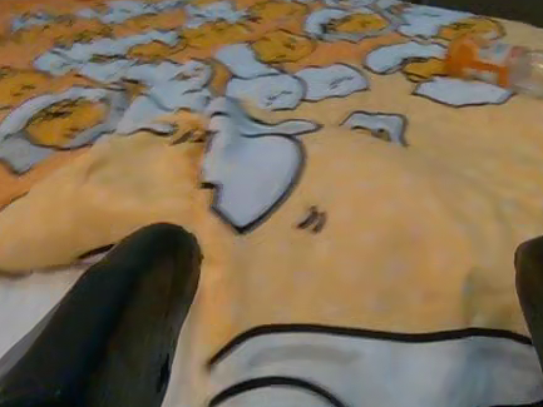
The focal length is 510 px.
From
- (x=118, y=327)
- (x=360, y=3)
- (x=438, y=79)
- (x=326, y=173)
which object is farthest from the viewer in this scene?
(x=360, y=3)

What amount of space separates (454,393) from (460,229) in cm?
10.8

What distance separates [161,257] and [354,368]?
0.25 meters

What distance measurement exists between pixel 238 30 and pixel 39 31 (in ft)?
1.31

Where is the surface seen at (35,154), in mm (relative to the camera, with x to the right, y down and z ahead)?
(-255, -53, 578)

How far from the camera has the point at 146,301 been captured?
0.08 m

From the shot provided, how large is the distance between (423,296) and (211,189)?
165 millimetres

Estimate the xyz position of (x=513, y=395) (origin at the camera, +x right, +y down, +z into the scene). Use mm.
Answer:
(162, 129, 329)

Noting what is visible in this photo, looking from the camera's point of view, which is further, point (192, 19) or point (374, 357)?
point (192, 19)

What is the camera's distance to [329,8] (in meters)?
0.96

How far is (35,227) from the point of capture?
1.367 ft

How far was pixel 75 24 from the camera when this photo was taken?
3.397 ft

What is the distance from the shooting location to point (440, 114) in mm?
542

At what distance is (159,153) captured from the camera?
45.9 centimetres

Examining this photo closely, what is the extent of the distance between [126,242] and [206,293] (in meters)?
0.24

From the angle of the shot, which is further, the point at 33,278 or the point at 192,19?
the point at 192,19

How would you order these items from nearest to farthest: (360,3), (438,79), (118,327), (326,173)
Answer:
(118,327) → (326,173) → (438,79) → (360,3)

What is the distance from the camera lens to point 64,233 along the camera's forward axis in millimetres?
405

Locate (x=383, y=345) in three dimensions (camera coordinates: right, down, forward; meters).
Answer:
(0.071, 0.090, 0.319)

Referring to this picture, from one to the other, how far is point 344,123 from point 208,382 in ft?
1.08

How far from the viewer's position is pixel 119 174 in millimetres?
429

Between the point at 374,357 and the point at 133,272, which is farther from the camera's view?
the point at 374,357

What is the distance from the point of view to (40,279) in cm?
41.5
